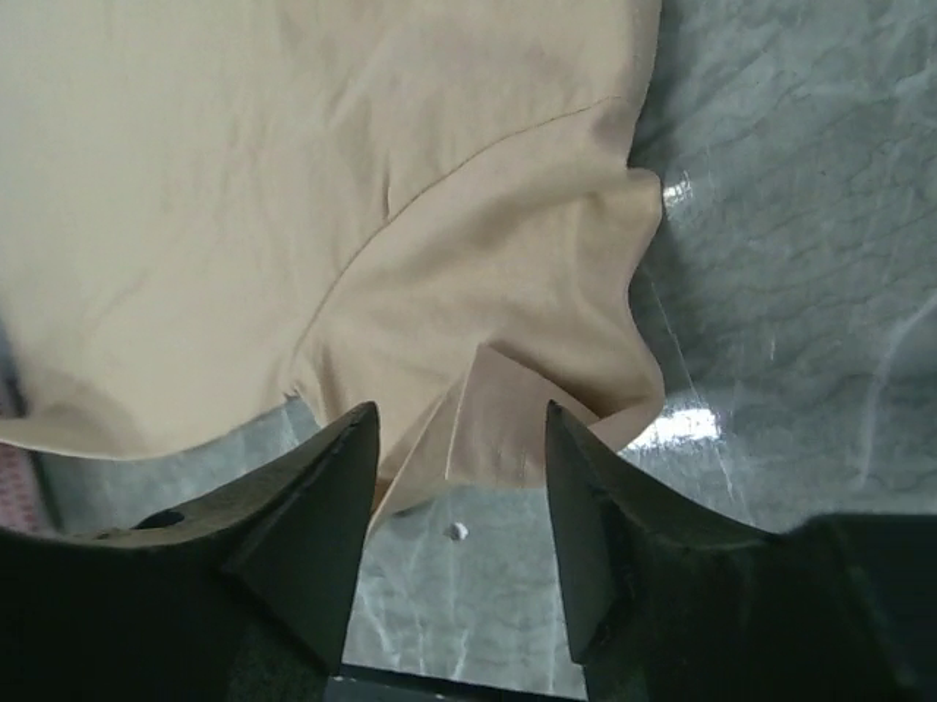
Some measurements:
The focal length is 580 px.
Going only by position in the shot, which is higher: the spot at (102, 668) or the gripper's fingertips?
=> The gripper's fingertips.
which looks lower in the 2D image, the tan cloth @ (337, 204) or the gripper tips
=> The gripper tips.
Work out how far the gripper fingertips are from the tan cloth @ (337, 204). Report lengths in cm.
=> 13.9 cm.
